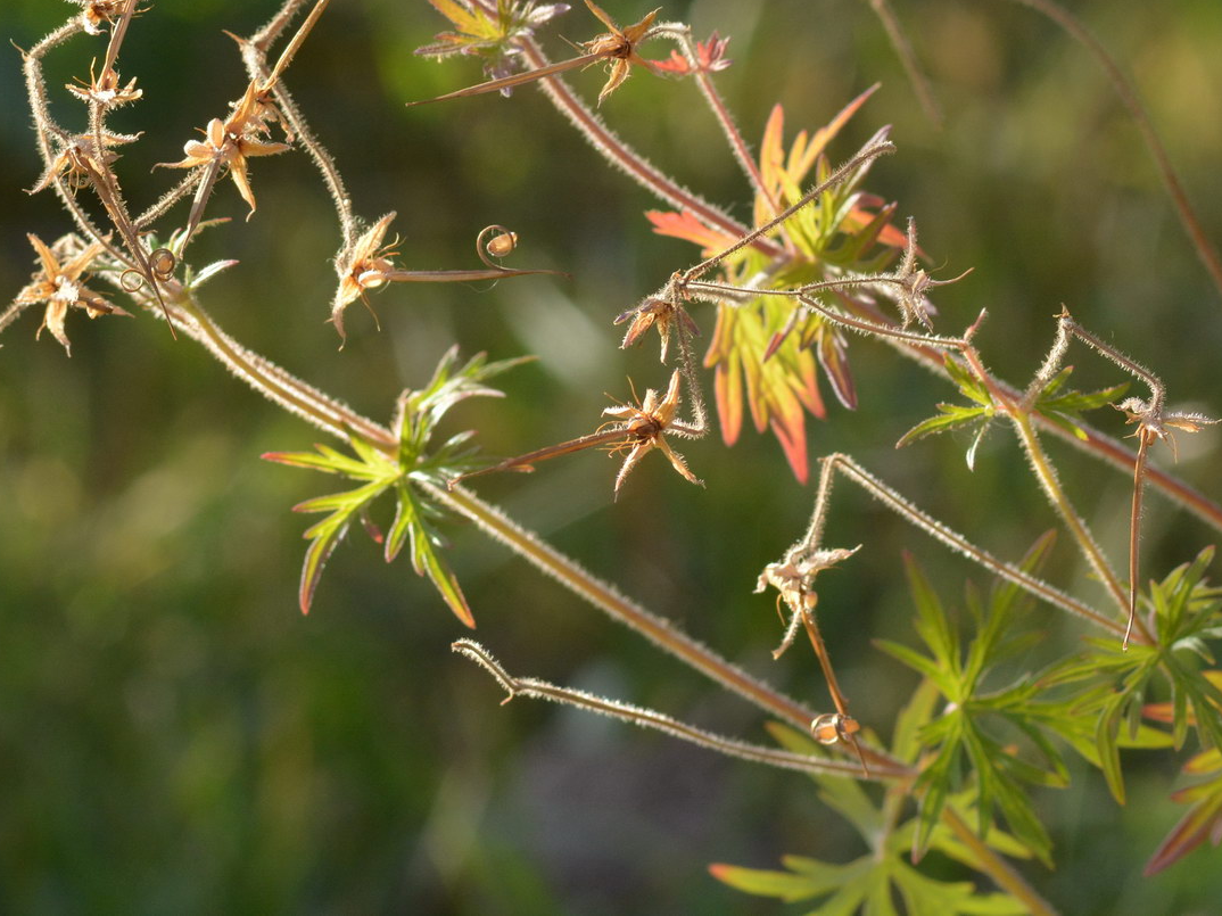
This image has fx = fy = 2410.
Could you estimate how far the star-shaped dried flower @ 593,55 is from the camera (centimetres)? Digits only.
24.4
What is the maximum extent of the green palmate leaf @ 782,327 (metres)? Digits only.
0.044
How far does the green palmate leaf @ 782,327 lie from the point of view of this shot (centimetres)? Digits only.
27.4
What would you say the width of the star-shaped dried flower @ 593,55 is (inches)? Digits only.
0.4
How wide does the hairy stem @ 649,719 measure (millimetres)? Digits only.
2
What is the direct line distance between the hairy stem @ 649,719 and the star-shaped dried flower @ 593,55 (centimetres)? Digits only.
6.9
